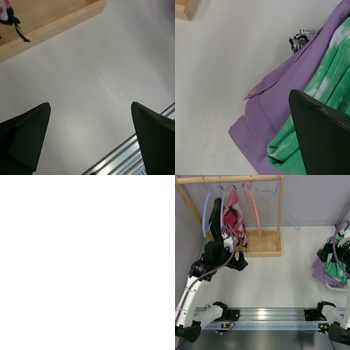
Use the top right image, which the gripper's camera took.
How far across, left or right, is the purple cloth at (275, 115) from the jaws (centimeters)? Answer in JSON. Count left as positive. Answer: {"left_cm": -6.5}
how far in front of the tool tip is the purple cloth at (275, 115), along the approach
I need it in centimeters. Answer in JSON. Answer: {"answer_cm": 5.6}
